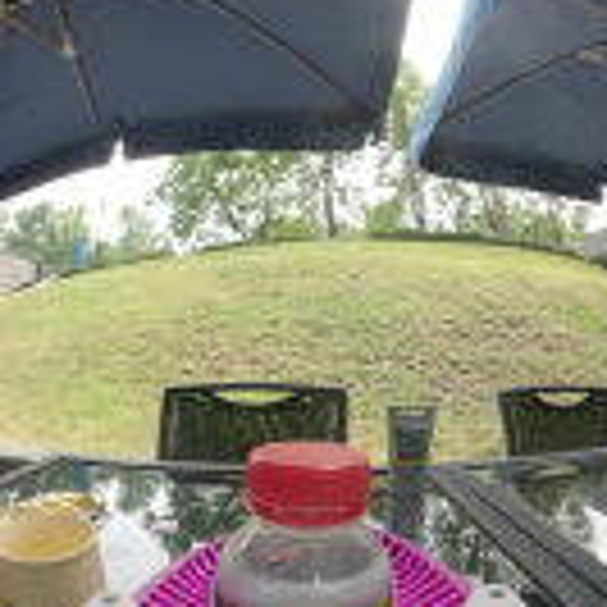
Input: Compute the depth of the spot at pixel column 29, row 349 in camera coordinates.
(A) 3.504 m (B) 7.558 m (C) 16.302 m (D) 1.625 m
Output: A
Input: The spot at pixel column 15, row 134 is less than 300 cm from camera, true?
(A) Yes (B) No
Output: A
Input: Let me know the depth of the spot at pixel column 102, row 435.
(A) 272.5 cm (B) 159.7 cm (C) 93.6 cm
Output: A
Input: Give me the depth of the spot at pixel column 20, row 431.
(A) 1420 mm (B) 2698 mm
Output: B
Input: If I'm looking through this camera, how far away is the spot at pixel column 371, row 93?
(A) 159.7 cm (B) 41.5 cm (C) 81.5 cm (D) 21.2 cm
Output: A
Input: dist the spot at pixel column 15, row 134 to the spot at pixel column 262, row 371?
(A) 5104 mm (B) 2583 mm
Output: B
